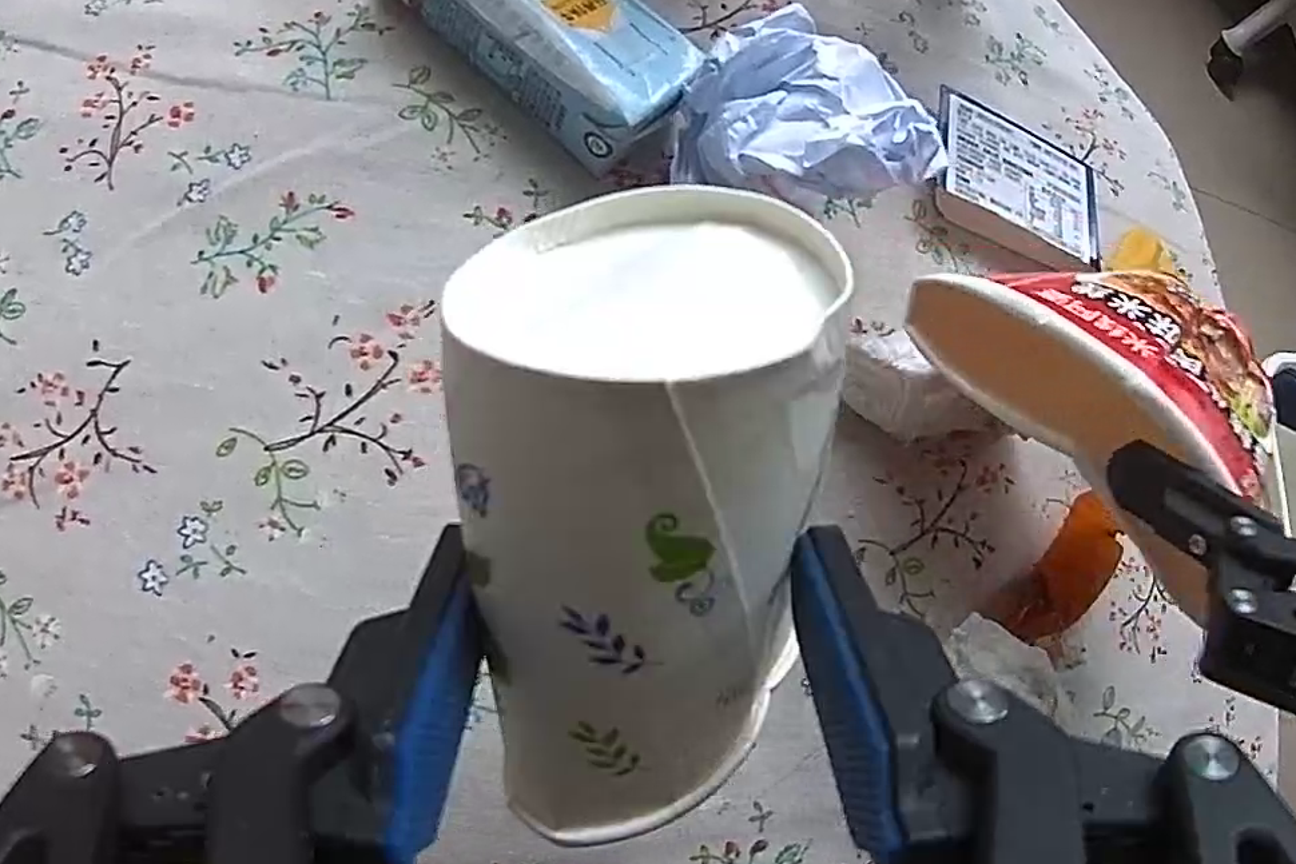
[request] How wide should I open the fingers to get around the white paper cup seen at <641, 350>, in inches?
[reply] 1.7
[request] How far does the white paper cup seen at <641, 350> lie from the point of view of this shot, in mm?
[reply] 90
